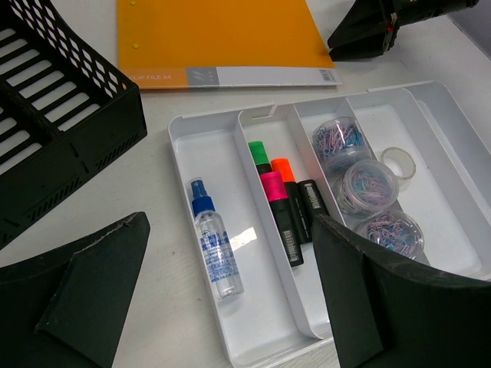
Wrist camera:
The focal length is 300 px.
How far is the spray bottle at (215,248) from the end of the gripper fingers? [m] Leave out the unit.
0.161
